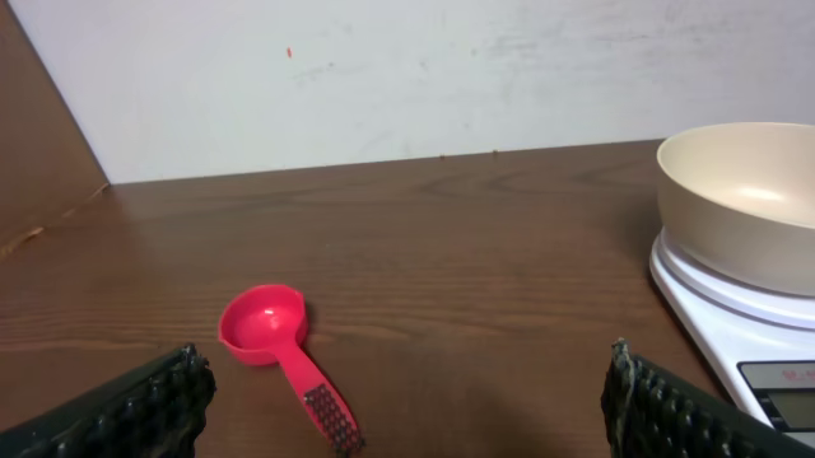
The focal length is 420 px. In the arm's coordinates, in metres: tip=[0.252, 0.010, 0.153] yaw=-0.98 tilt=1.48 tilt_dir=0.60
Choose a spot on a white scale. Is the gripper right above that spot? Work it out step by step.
White scale: at (748, 323)
Going straight down, the gripper lands: below the image
Gap right in the image ≈ 0.206 m
Gap up in the image ≈ 0.131 m
Image right, in the arm's axes = (cos(yaw), sin(yaw)) = (cos(-0.98), sin(-0.98)) = (0.557, -0.830)
Image up, in the arm's axes = (-sin(yaw), cos(yaw)) = (0.830, 0.557)
Move = gap right * image right + gap up * image up = 0.206 * (0.557, -0.830) + 0.131 * (0.830, 0.557) = (0.223, -0.098) m
Goal = tip + move = (0.252, 0.010) + (0.223, -0.098) = (0.475, -0.088) m
Distance to move = sqrt(0.223^2 + (-0.098)^2) = 0.244 m
Lined up (within 0.02 m)? 0.244 >= 0.02, so no
